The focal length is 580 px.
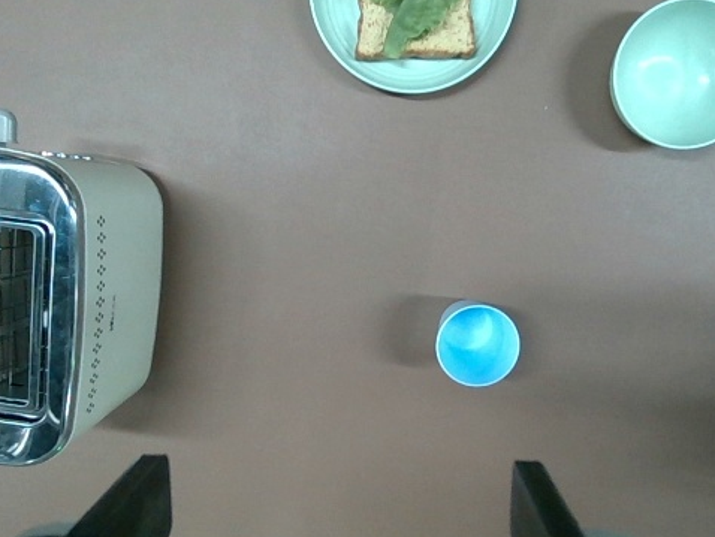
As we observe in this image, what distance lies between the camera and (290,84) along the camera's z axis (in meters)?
0.59

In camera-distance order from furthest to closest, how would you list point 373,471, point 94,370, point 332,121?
1. point 373,471
2. point 332,121
3. point 94,370

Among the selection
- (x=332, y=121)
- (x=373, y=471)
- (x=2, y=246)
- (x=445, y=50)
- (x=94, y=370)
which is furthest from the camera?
(x=373, y=471)

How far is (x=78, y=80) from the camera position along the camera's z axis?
60.6 cm

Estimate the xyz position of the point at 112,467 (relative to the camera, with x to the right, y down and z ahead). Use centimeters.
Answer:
(-27.6, 22.5, 66.0)

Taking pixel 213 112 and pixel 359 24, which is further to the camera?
pixel 213 112

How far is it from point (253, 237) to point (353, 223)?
0.11m

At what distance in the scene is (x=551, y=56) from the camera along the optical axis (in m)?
0.57

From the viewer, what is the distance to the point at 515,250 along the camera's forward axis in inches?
23.63

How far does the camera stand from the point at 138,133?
0.61 m

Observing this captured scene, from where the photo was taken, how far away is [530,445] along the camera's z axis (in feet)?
2.06

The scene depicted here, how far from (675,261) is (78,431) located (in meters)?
0.59

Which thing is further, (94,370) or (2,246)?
(94,370)

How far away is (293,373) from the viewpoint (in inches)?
24.90

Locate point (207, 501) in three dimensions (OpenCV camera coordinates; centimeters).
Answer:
(-17.0, 26.5, 65.9)

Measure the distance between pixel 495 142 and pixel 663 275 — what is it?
0.738 ft

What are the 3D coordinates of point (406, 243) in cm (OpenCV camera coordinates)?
(5.1, -2.6, 60.6)

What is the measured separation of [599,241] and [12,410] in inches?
22.05

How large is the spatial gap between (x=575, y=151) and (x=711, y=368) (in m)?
0.28

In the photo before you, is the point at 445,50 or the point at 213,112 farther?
the point at 213,112

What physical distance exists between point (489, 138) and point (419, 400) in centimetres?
28.7

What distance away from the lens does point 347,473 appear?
64.4cm

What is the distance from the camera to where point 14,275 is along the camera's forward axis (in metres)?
0.47
